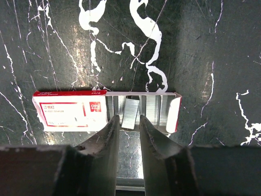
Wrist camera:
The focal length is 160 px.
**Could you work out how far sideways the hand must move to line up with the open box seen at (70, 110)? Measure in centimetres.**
5.6 centimetres to the left

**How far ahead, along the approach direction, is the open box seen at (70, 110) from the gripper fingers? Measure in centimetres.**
approx. 0.6 centimetres

